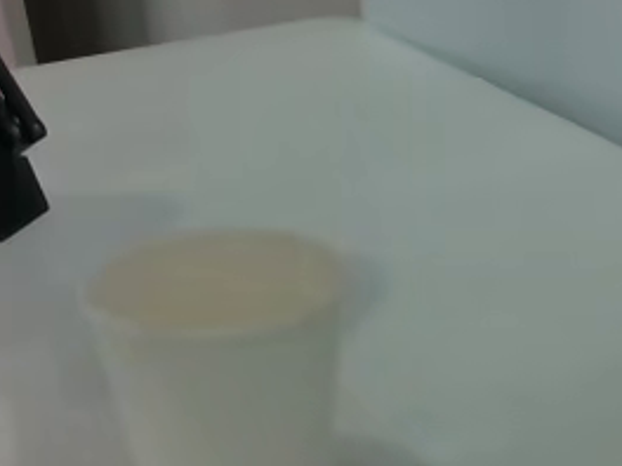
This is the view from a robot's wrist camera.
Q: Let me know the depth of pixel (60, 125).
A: Approximately 0.784 m.
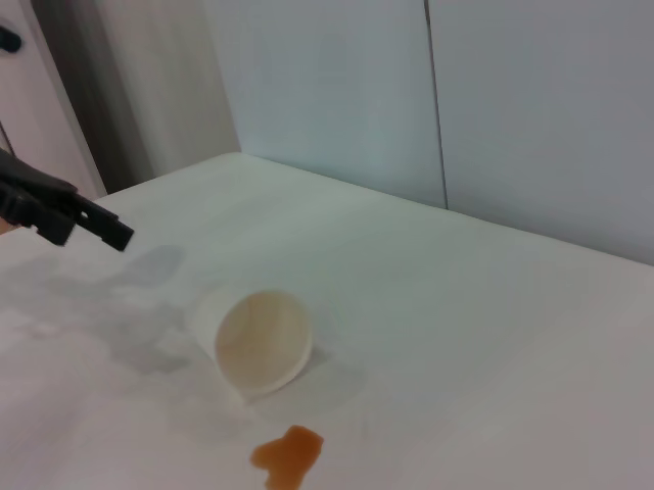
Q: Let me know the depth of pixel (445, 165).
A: Approximately 0.621 m.
